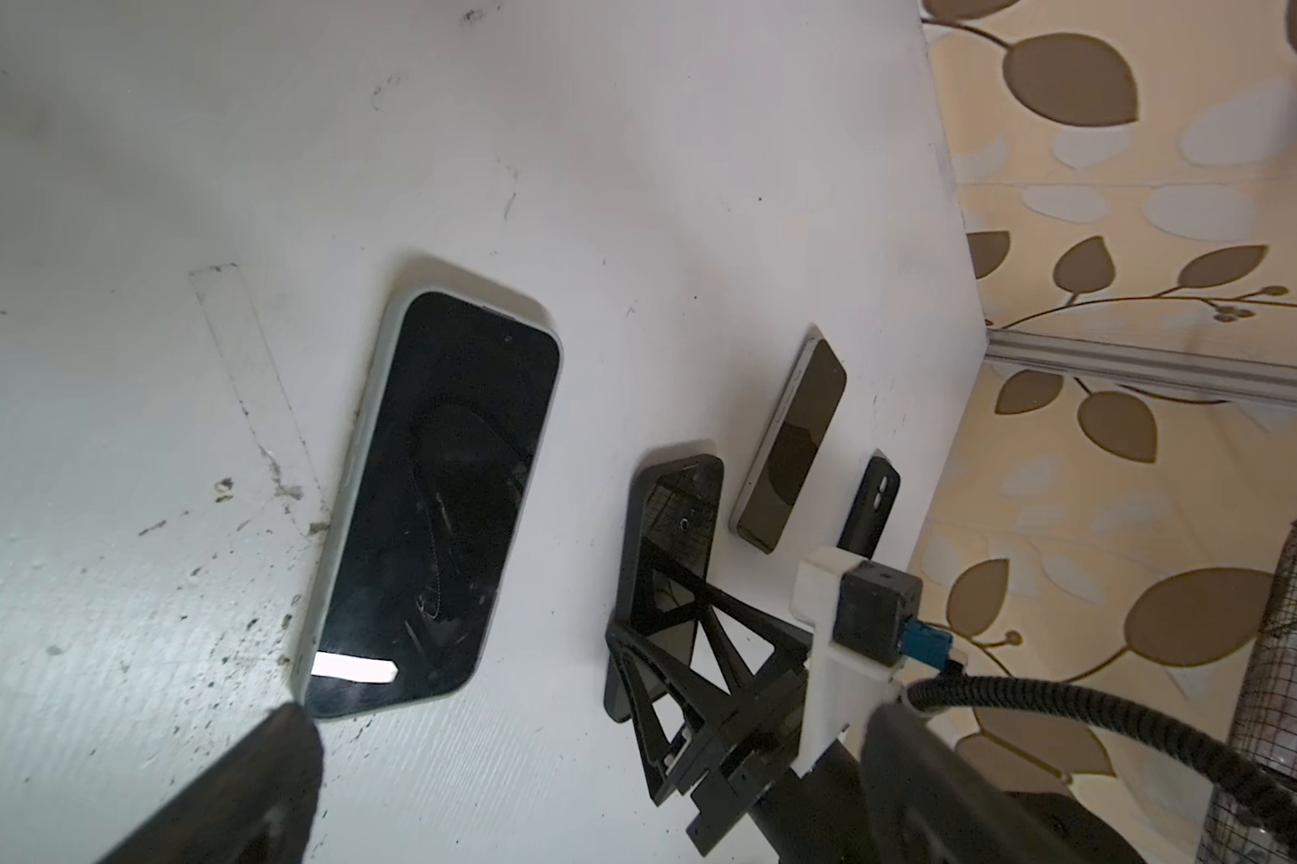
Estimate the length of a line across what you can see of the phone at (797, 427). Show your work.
True span ≈ 14.5 cm
Edges: (748, 541), (831, 350)
Apparent span = √((831 − 748)² + (541 − 350)²) = 208 px
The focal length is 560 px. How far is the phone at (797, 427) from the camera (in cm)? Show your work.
Distance from the camera = focal length × true span ÷ apparent span = 560 × 14.5 ÷ 208 = 39.0 cm
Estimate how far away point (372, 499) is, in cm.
19.0
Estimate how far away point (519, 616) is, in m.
0.264
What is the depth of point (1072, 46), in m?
0.421
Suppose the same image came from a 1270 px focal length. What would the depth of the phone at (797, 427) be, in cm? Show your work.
Distance from the camera = focal length × true span ÷ apparent span = 1270 × 14.5 ÷ 208 = 88.5 cm
